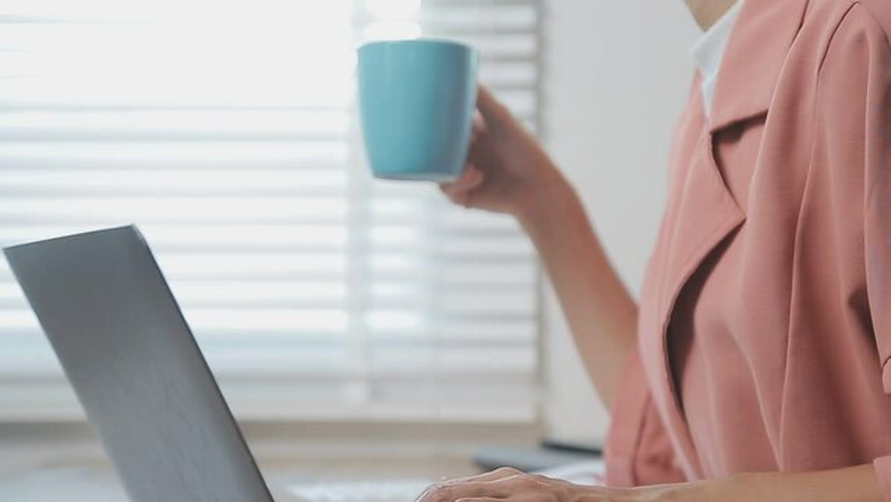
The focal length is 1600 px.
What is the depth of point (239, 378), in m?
1.539
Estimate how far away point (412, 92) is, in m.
1.137
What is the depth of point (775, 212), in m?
0.948
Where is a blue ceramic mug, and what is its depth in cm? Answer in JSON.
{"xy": [417, 108], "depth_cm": 113.8}
